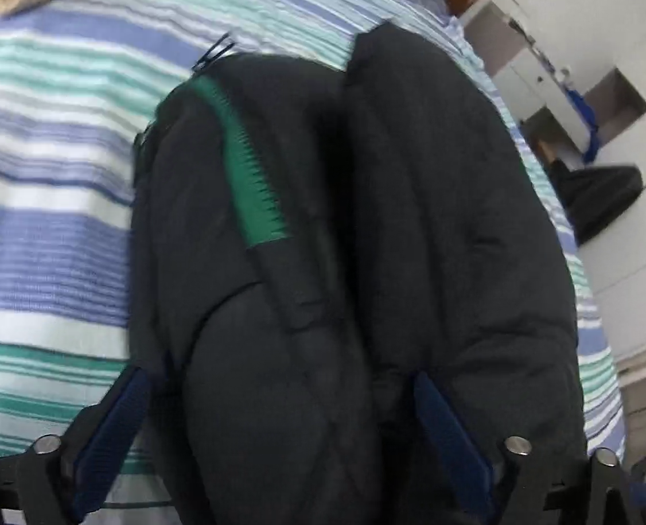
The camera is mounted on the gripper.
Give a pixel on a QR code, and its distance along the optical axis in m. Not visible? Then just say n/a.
n/a
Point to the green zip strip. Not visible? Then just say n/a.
(251,165)
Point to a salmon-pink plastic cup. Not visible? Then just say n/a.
n/a
